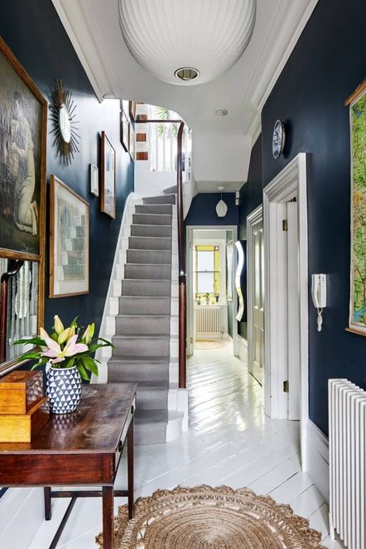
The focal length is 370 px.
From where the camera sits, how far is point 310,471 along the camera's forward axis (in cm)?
242

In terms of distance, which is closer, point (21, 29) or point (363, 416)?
point (363, 416)

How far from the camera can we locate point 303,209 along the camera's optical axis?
98.5 inches

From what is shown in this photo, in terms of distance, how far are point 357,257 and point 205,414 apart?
7.78ft

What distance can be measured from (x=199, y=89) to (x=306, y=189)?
1.67 m

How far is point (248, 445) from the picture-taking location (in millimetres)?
2866

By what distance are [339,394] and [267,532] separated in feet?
2.70

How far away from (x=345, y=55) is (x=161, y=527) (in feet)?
8.52

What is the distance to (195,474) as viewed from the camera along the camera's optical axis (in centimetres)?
241

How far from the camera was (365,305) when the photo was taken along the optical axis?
1.65 metres

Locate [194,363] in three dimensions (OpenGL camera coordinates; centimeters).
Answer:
(17, -137, -570)

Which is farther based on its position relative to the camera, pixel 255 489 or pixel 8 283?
pixel 255 489

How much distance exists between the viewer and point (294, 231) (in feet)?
11.2

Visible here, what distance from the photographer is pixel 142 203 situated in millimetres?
5657

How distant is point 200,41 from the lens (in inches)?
64.2

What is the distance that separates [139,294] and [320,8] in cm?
305

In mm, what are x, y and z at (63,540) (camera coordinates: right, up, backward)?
(-581, -1291, -1819)

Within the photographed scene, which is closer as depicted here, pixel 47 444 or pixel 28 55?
pixel 47 444

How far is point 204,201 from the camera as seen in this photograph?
19.8ft

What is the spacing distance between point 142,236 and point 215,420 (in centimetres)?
261

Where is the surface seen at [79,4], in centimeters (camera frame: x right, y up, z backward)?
(-67, 177, -241)

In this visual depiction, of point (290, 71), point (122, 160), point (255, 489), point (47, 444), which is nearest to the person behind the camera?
point (47, 444)

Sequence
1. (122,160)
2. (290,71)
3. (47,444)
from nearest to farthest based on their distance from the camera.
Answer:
(47,444)
(290,71)
(122,160)
